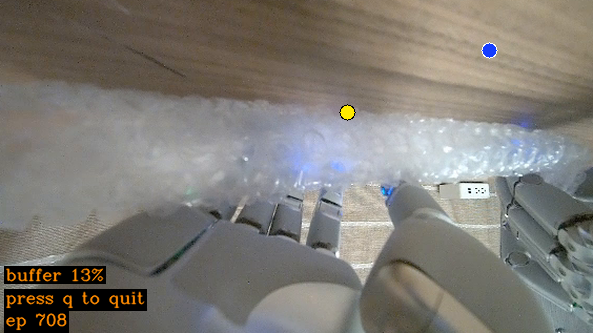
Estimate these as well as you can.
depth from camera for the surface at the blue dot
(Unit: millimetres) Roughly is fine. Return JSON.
{"value_mm": 78}
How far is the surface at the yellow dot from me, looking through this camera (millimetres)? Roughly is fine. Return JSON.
{"value_mm": 110}
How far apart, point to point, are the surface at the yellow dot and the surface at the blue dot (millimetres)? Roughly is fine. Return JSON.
{"value_mm": 53}
